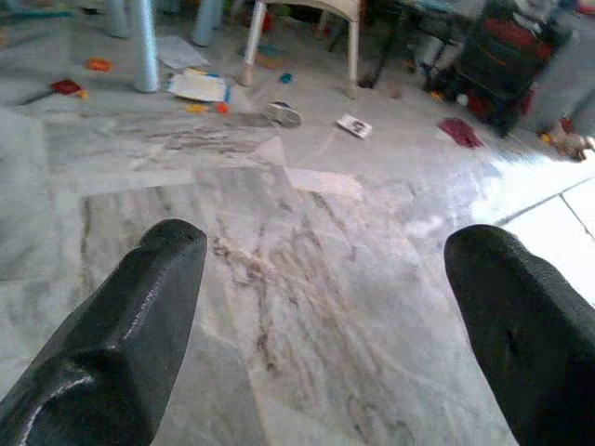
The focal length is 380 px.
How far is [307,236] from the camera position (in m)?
1.106

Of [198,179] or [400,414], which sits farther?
[198,179]

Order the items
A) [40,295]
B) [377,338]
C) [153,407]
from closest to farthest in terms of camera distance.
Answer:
[153,407], [40,295], [377,338]

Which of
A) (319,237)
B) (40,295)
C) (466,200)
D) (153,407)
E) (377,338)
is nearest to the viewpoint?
(153,407)

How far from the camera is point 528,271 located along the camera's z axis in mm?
74

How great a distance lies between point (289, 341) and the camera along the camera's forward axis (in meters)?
0.881

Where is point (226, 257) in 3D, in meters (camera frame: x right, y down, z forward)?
(-0.195, 0.088, 0.980)

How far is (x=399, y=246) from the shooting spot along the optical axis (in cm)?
118.2

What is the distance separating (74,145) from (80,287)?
1.581 feet

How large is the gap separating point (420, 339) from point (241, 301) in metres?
0.470

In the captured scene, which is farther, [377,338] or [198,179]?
[198,179]

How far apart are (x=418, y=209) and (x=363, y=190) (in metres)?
0.209

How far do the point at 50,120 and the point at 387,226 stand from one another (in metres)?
1.083

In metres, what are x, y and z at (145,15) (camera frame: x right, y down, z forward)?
(-0.485, -0.647, 1.167)

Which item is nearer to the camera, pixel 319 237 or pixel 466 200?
pixel 319 237

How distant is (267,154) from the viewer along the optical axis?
130.3 centimetres

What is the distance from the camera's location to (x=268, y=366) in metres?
0.829

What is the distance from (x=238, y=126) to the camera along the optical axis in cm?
136.5

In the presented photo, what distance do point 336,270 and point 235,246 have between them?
28.2 centimetres

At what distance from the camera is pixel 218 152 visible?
48.90 inches

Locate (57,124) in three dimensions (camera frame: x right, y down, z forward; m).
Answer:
(-0.734, -0.300, 1.129)

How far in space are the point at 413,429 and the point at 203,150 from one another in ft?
3.190

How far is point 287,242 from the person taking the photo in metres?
1.072
